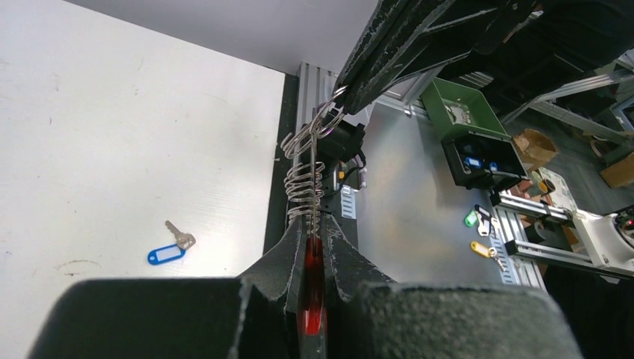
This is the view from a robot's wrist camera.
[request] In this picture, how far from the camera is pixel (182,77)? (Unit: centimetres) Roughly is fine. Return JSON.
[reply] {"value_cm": 62}
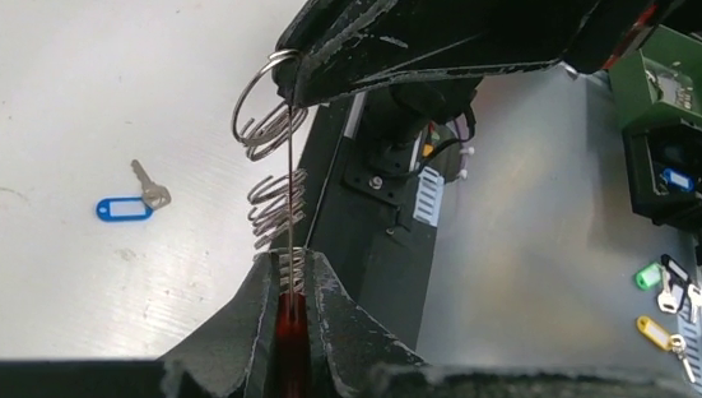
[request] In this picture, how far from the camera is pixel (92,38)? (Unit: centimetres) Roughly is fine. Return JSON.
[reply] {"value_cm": 53}
